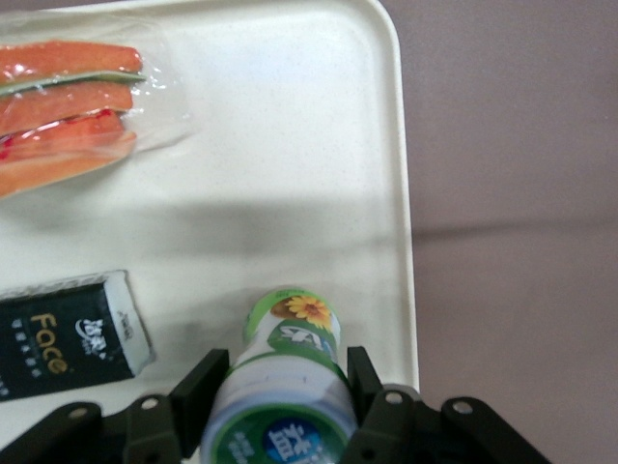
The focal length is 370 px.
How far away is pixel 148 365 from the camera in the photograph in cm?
21.5

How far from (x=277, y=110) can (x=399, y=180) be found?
0.236 ft

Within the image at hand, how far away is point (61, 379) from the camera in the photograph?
184 millimetres

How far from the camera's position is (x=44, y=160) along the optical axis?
0.140 m

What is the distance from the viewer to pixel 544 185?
202mm

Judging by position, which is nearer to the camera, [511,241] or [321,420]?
[321,420]

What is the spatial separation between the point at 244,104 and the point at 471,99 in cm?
11.6

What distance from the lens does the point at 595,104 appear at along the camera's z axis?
193 millimetres

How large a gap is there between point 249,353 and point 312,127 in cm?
11.3

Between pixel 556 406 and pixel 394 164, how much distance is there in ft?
0.618

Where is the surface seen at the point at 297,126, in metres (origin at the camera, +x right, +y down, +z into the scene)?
(-0.008, -0.054, 0.189)

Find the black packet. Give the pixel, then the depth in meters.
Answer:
(69, 333), 0.178 meters

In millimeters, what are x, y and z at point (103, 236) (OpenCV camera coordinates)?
(-112, 2, 198)

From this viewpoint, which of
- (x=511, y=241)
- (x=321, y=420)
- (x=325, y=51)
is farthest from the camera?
(x=511, y=241)

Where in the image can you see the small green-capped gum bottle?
(286, 387)

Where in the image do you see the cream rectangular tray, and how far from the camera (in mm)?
[319,126], 189 mm

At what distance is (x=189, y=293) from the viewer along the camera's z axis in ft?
0.677

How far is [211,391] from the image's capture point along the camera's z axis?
0.129m

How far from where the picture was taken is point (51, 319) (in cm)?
17.7

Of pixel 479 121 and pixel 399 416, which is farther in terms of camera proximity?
pixel 479 121
